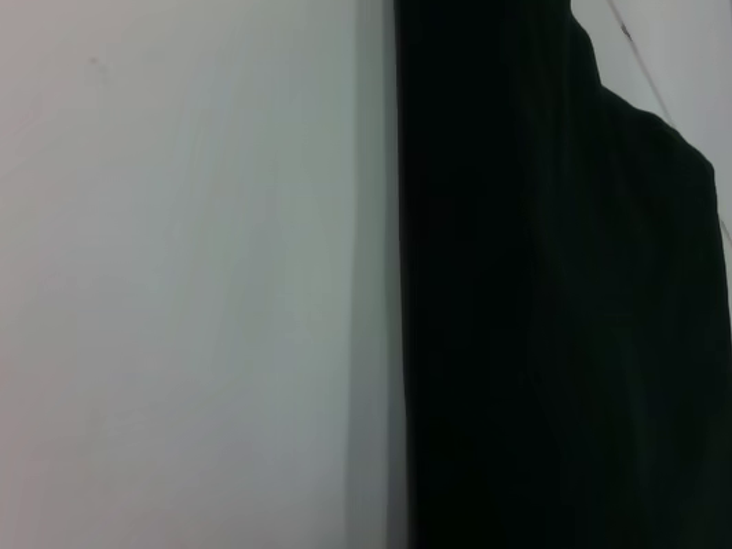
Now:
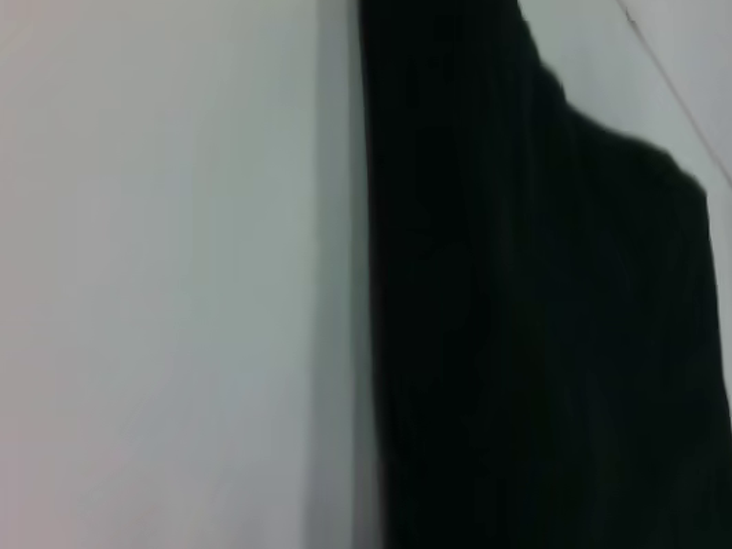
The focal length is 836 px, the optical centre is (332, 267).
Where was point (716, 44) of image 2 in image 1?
[705, 75]
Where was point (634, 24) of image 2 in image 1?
[630, 37]
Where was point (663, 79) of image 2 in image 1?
[657, 100]
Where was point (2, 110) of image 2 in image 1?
out of view
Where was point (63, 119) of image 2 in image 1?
out of view
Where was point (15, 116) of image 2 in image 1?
out of view
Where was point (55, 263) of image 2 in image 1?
out of view
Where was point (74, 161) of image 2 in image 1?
out of view
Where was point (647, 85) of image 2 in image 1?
[641, 104]
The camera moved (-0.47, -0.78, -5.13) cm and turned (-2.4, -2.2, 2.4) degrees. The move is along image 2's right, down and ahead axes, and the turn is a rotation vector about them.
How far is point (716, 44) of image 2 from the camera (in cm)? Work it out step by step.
Match in image 1: (705, 75)
Lens distortion: small
Corrected for the turn = (705, 75) rotated by (2.4, 2.2, -2.4) degrees = (739, 17)
Disparity in y = 17 − 44 = -27 px
Pixels from centre = 17 − 267 = -250 px
Depth = (focal length × move down − pixels from centre × move ahead) ÷ disparity = (836 × (-0.78) − (-250) × (-5.13)) ÷ (-27) = (-652.08 − 1282.5) ÷ (-27) = -1934.58 ÷ (-27) = 71.7 cm
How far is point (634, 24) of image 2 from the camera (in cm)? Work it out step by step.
Match in image 1: (630, 37)
Lens distortion: small
Corrected for the turn = (630, 37) rotated by (2.4, 2.2, -2.4) degrees = (660, -18)
Disparity in y = -18 − 24 = -42 px
Pixels from centre = -18 − 267 = -285 px
Depth = (focal length × move down − pixels from centre × move ahead) ÷ disparity = (836 × (-0.78) − (-285) × (-5.13)) ÷ (-42) = (-652.08 − 1462.05) ÷ (-42) = -2114.13 ÷ (-42) = 50.3 cm
